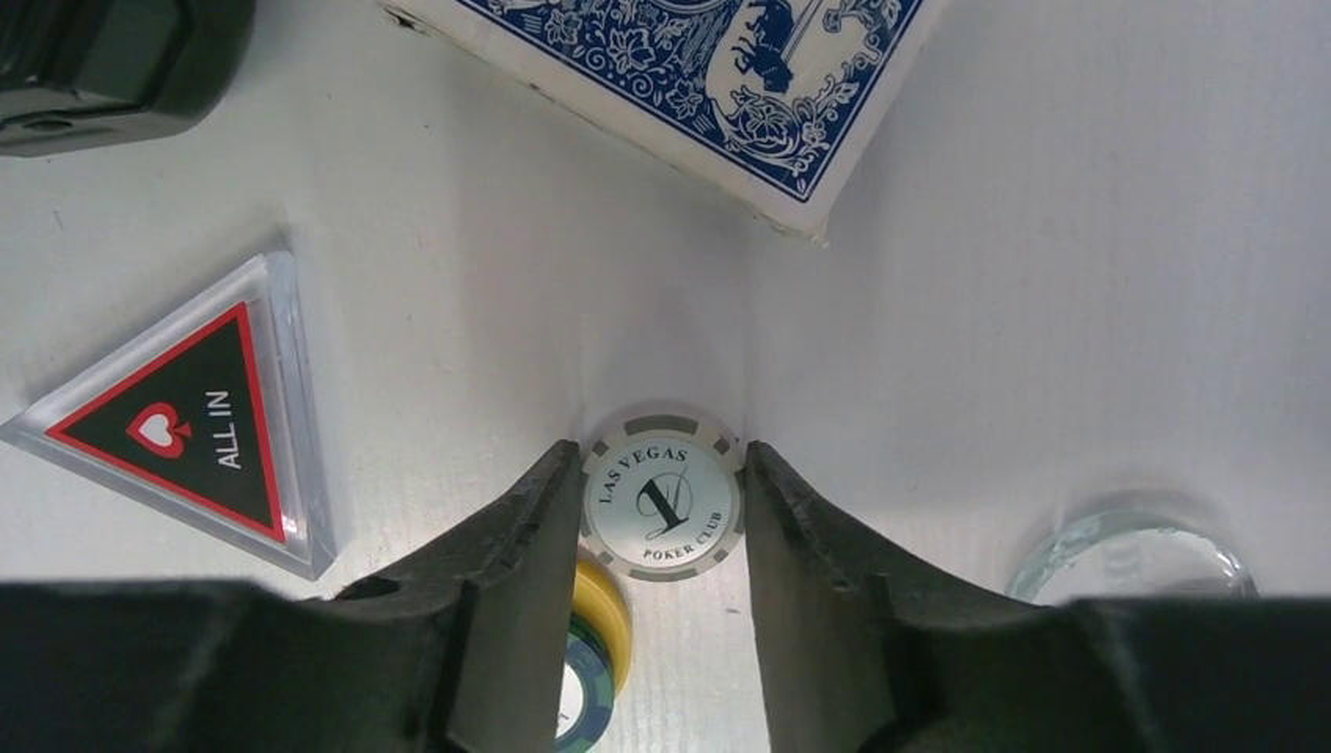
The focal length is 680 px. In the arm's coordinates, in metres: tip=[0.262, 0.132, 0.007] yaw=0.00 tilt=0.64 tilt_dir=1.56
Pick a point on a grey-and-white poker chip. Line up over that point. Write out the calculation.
Grey-and-white poker chip: pixel (663, 498)
Going straight down, the gripper lands at: (663, 453)
Gap right in the image ≈ 0.000 m
Gap up in the image ≈ -0.006 m
Image right, in the arm's axes = (cos(yaw), sin(yaw)) = (cos(0.00), sin(0.00)) = (1.000, 0.000)
Image up, in the arm's axes = (-sin(yaw), cos(yaw)) = (0.000, 1.000)
Move = gap right * image right + gap up * image up = 0.000 * (1.000, 0.000) + (-0.006) * (0.000, 1.000) = (0.000, -0.006) m
New position = tip + move = (0.262, 0.132) + (0.000, -0.006) = (0.262, 0.126) m
Distance to move = sqrt(0.000^2 + (-0.006)^2) = 0.006 m
Lined up before the move (within 0.02 m)? 0.006 < 0.02, so yes
